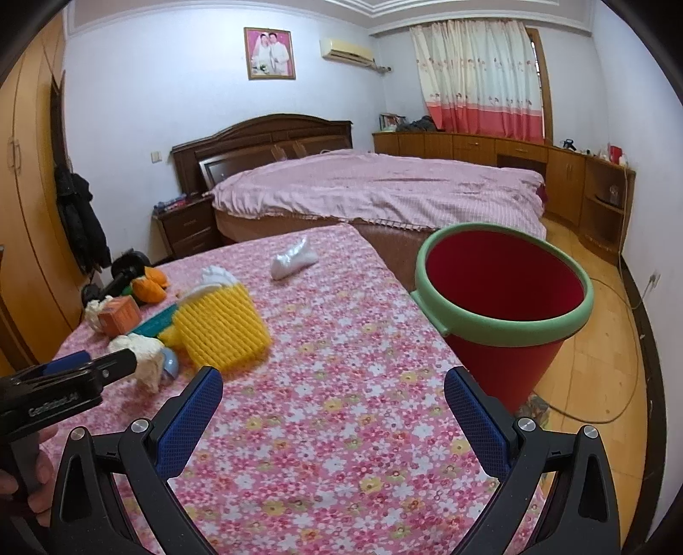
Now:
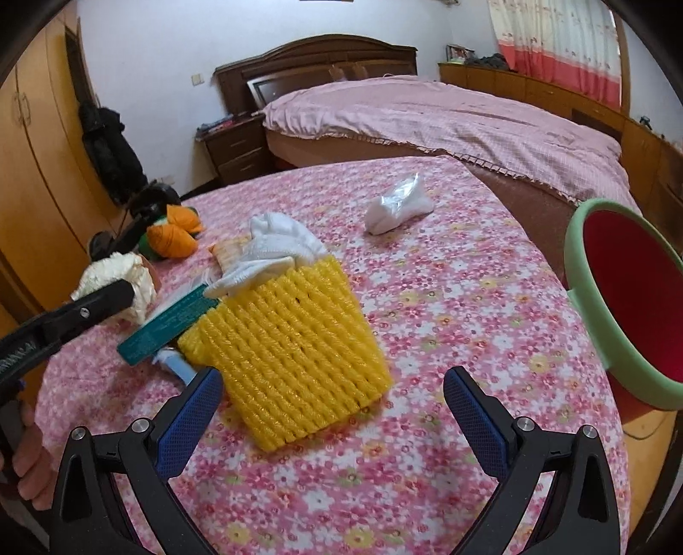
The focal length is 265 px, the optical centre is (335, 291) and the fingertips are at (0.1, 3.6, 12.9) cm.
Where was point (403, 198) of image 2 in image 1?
[292, 254]
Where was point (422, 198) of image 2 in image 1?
[308, 254]
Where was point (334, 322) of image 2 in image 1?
[240, 311]
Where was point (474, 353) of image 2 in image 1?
[324, 328]
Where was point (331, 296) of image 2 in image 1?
[239, 300]
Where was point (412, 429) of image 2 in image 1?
[284, 365]
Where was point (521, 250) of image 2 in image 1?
[371, 273]
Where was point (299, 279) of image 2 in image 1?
[223, 293]
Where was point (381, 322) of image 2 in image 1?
[272, 320]
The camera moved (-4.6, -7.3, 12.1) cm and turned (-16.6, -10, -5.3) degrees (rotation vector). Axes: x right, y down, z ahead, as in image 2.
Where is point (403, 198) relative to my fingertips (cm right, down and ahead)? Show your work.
Same point in image 1: (292, 254)
Lens distortion: too large to triangulate
Estimated depth ≈ 20.7 cm
Right of the camera ≈ 5.6 cm
Down from the camera ≈ -7.9 cm
From the fingertips = (right, down, depth) − fingertips = (5.6, -7.9, 20.7) − (0.1, 3.6, 12.9) = (5.5, -11.5, 7.8) cm
If I closed now, would that point be between the fingertips? no
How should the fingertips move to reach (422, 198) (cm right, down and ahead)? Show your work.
Same point in image 1: (308, 254)
Lens distortion: too large to triangulate
Estimated depth ≈ 22.2 cm
Right of the camera ≈ 7.9 cm
Down from the camera ≈ -8.5 cm
From the fingertips = (right, down, depth) − fingertips = (7.9, -8.5, 22.2) − (0.1, 3.6, 12.9) = (7.8, -12.1, 9.3) cm
If I closed now, would that point be between the fingertips? no
